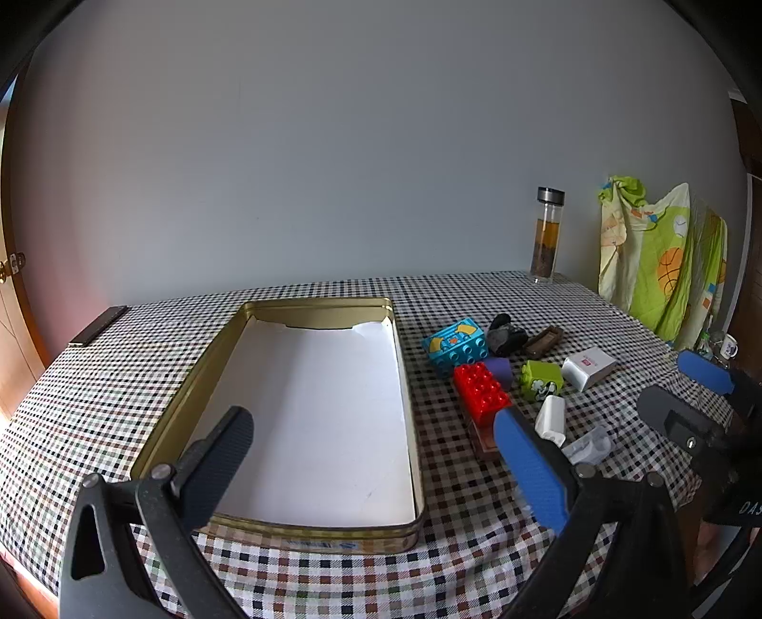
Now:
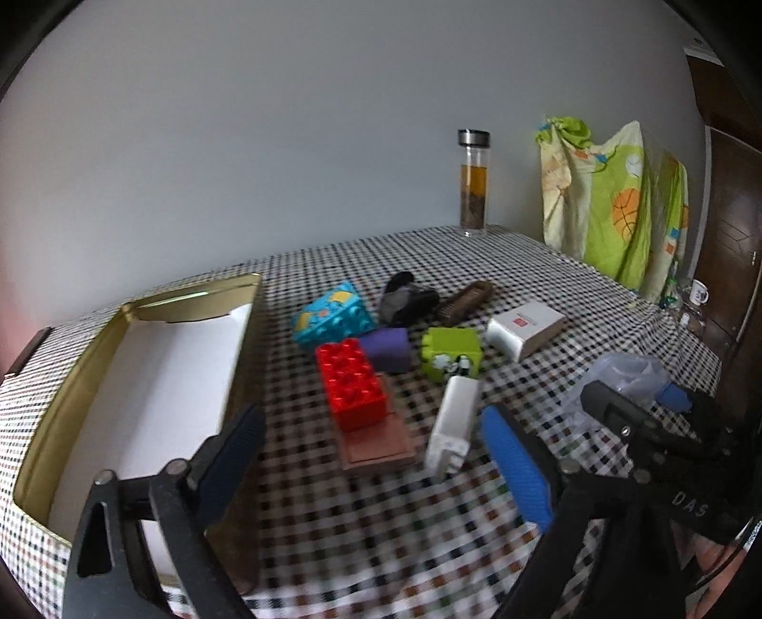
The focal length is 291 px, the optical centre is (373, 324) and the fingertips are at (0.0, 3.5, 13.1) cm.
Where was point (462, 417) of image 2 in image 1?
[559, 421]
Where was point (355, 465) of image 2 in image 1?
[489, 450]
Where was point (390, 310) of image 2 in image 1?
[496, 343]
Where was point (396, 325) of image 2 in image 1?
[499, 355]
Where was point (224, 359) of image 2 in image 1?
[362, 366]
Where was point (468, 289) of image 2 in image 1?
[545, 332]
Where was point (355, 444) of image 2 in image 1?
[487, 437]
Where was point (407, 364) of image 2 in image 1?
[509, 385]
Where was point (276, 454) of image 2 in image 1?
[423, 444]
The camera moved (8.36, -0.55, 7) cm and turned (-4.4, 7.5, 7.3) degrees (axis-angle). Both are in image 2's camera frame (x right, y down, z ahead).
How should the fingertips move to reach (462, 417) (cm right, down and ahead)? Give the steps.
Match in image 1: (559, 421)
Lens distortion: too large to triangulate
Estimated depth ≈ 14.5 cm
Right of the camera ≈ 4.8 cm
Down from the camera ≈ 5.0 cm
Offset = (right, down, depth) − fingertips = (4.8, 5.0, 14.5) − (0.0, 3.5, 13.1) = (4.8, 1.5, 1.4) cm
Between the fingers? maybe
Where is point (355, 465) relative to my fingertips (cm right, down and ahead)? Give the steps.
Match in image 1: (489, 450)
Lens distortion: too large to triangulate
Estimated depth ≈ 14.4 cm
Right of the camera ≈ -0.9 cm
Down from the camera ≈ 7.6 cm
Offset = (right, down, depth) − fingertips = (-0.9, 7.6, 14.4) − (0.0, 3.5, 13.1) = (-0.9, 4.1, 1.3) cm
Between the fingers? no
